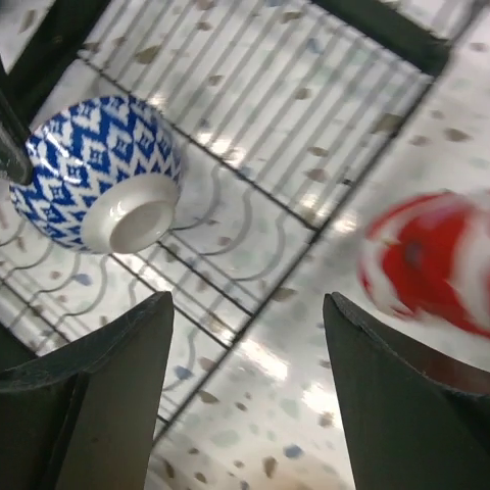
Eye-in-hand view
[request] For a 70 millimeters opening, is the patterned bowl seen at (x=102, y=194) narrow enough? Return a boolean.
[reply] False
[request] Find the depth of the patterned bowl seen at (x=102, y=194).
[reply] 8.9 inches
